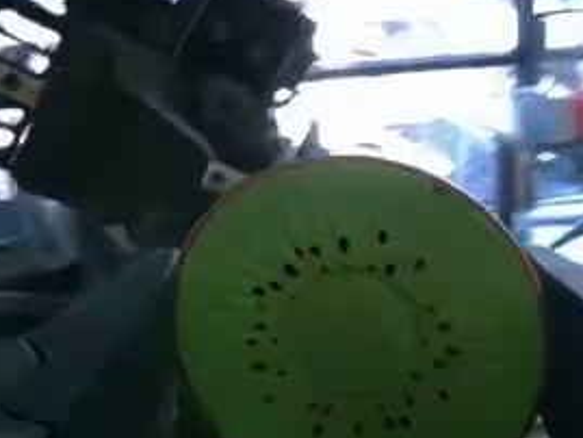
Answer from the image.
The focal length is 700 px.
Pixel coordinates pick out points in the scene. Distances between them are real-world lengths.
The distance of point (x=339, y=33) from point (x=458, y=46) is about 62.7 centimetres.
In this photo, of point (x=577, y=243) and point (x=53, y=174), the more distant one is point (x=577, y=243).
Relative to the camera, point (x=44, y=181) is deeper than point (x=579, y=276) by 13.8 centimetres.
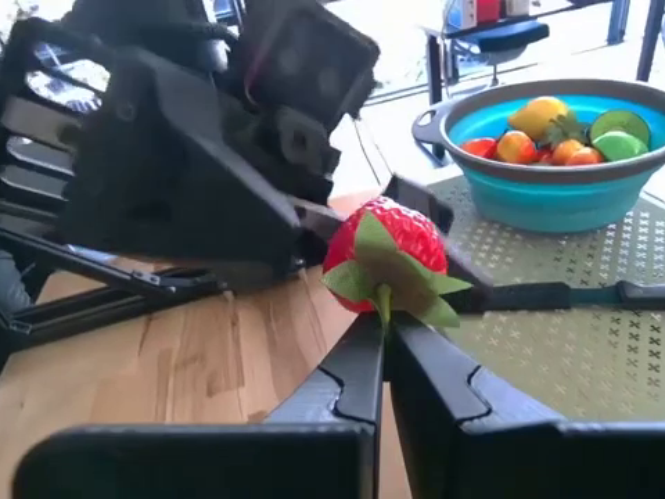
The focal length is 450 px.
The distance of point (x=371, y=293) from point (x=358, y=270) is about 0.6 centimetres.
In this photo, of point (x=567, y=261) and point (x=308, y=298), the more distant one is point (x=308, y=298).
Relative to the camera, point (x=525, y=67) is deeper than point (x=514, y=187) by 299.5 centimetres.
